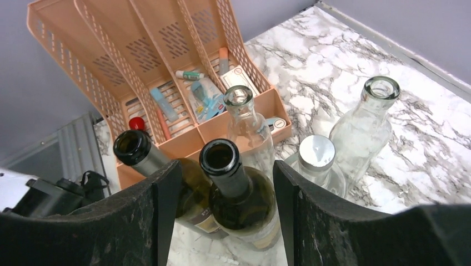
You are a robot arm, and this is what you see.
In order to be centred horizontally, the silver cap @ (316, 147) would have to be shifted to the left.
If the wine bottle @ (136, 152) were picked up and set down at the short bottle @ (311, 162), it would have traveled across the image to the right.
